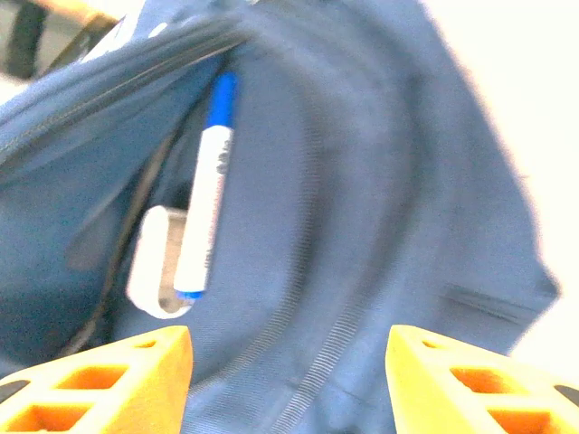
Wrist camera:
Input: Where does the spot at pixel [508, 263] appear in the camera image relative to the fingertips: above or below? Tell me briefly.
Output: In the camera image, the spot at pixel [508, 263] is above the fingertips.
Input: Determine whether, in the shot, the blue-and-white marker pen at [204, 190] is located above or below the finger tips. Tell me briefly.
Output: The blue-and-white marker pen at [204, 190] appears above the finger tips in the shot.
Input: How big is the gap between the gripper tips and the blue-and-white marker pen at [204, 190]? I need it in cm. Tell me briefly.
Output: The separation between the fingertips and the blue-and-white marker pen at [204, 190] measures 14.8 centimeters.
